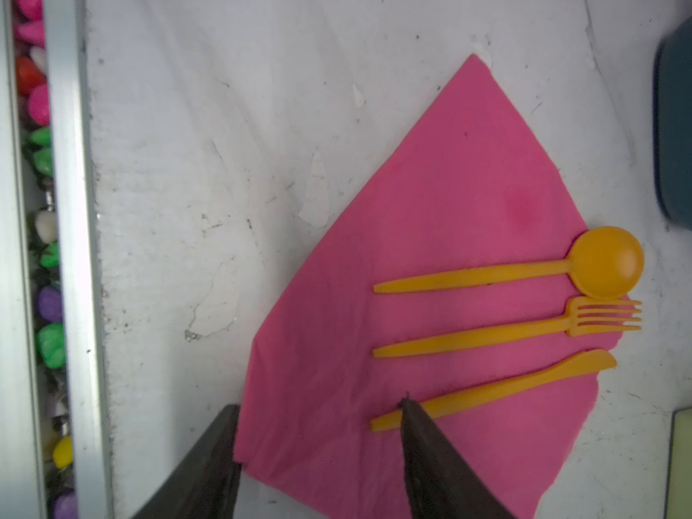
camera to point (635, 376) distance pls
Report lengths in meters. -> 0.24 m.
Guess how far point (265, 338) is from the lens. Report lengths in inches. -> 4 in.
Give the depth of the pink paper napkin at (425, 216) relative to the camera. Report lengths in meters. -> 0.14 m.
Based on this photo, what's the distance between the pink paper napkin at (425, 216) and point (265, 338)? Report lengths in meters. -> 0.09 m.
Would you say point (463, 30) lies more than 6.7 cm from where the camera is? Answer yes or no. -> Yes.
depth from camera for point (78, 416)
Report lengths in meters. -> 0.09 m.
